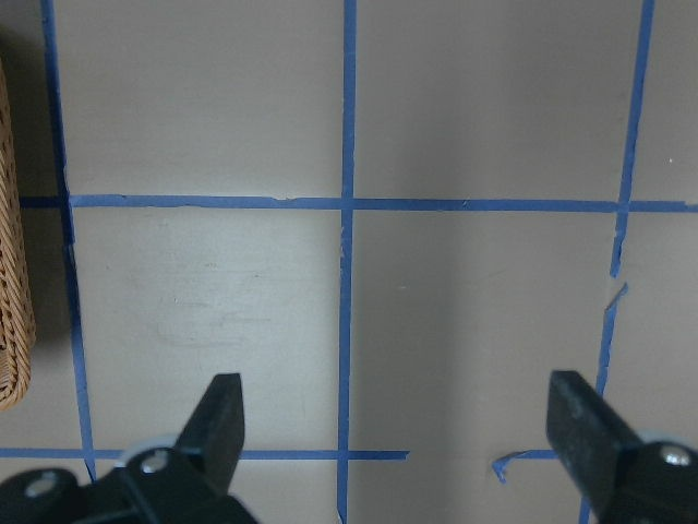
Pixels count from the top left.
Lining my fingers up with the wicker basket at x=12, y=289 takes a sideways move of 27.3 cm to the left.
In this image, the depth of the wicker basket at x=12, y=289 is roughly 37.9 cm.
